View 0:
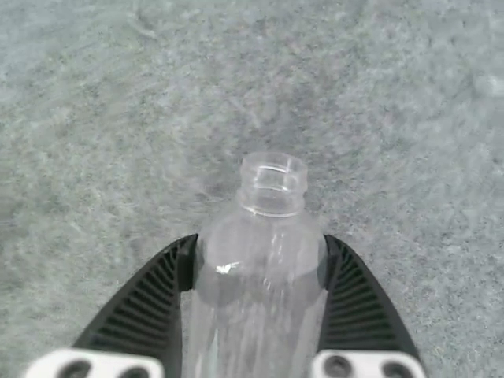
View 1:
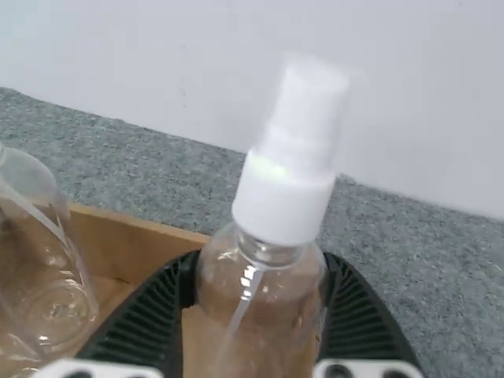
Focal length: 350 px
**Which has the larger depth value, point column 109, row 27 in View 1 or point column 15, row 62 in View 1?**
point column 15, row 62 in View 1

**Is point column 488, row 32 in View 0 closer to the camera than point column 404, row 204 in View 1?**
yes

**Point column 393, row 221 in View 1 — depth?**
0.280 meters

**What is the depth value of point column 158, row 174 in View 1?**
0.289 meters

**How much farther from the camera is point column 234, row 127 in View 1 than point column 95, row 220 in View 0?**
0.082 meters

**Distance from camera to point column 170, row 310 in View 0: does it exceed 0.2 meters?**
no

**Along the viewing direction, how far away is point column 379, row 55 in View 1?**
0.237 meters

